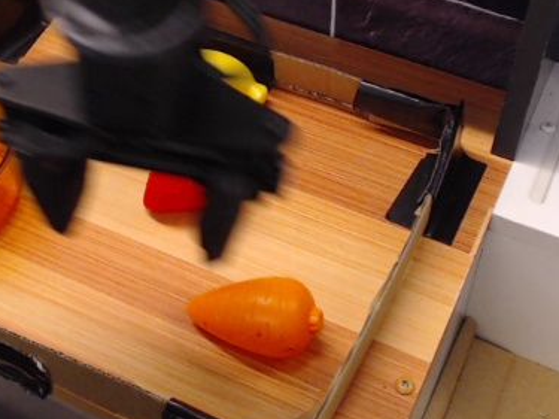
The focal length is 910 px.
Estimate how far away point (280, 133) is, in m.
0.279
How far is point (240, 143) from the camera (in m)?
0.279
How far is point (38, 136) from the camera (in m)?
0.294
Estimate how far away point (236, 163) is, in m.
0.289
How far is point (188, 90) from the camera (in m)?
0.289
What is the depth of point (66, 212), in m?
0.324
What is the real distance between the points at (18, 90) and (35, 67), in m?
0.010
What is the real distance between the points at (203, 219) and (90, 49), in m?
0.085
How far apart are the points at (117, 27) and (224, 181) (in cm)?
6.8
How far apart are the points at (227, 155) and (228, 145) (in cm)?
0.4
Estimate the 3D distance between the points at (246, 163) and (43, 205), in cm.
7.9
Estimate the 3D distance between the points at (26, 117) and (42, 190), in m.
0.029
